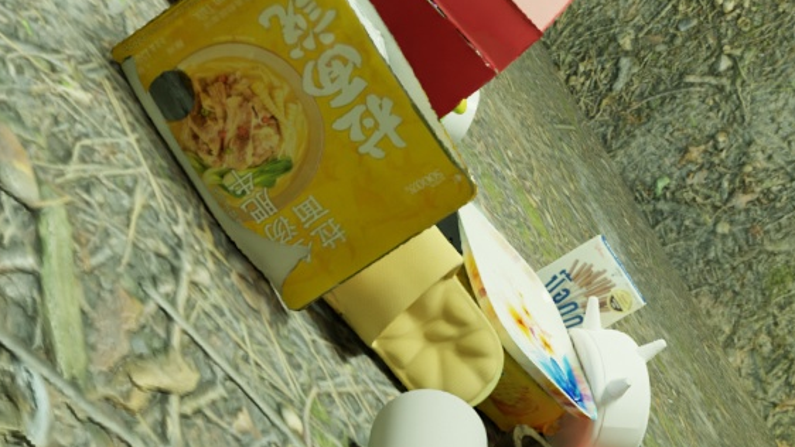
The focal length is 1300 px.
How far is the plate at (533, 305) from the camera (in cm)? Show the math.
Edges: (470, 203), (548, 431)
Actual size ≈ 21.1 cm
Size in the image = √((548 - 470)² + (431 - 203)²) = 241 px
Depth = focal length × actual size / size in the image = 1300 × 21.1 / 241 = 113.8 cm
